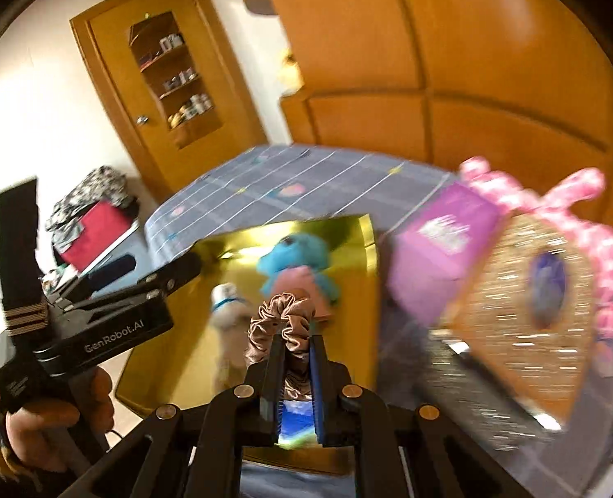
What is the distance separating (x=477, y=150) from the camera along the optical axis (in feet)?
1.247

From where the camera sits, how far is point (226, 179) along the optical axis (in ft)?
2.406

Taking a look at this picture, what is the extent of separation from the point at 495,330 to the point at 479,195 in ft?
0.505

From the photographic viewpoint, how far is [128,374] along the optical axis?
221mm

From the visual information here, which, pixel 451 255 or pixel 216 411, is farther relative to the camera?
pixel 451 255

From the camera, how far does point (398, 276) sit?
0.717ft

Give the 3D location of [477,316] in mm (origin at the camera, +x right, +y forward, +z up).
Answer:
(99, 117, -36)

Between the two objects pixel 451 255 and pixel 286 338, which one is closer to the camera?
pixel 286 338

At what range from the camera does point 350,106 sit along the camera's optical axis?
57.0cm

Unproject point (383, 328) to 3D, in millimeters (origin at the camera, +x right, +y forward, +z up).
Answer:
(80, 241, -81)

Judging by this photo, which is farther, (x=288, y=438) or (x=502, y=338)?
(x=288, y=438)

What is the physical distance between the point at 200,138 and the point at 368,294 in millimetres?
1866

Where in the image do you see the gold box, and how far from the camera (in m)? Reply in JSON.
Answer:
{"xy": [343, 300], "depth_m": 0.280}

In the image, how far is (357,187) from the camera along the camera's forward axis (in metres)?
0.467

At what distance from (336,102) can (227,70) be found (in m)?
1.518

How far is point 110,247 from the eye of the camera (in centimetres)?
115.6

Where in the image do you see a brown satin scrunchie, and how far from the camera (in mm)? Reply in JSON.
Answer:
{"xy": [282, 317], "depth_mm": 120}

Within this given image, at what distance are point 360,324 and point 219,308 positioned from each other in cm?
14.8

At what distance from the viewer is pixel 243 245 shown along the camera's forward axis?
0.383 m

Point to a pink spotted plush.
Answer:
[601,245]
